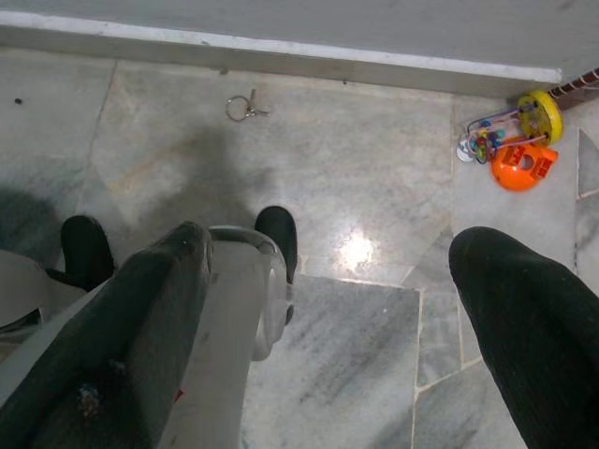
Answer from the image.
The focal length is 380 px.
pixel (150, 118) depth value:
62 centimetres.
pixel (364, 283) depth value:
63 centimetres.
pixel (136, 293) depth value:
7 centimetres.
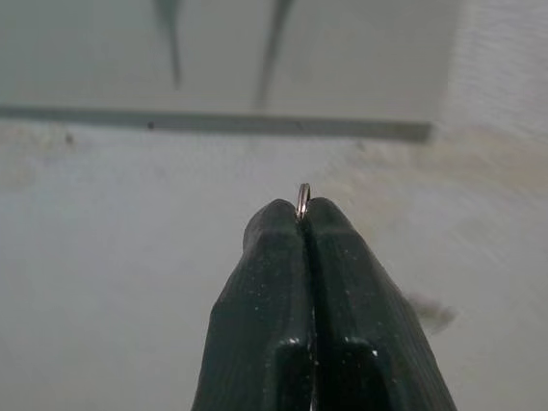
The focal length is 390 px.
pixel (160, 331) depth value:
35 centimetres.
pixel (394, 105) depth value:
23 centimetres.
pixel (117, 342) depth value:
36 centimetres.
